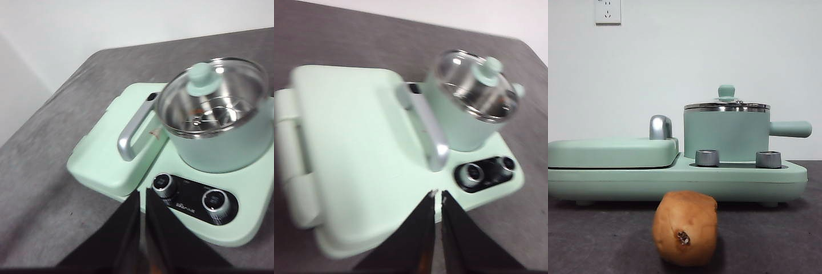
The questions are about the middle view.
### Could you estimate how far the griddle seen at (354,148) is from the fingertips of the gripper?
217 mm

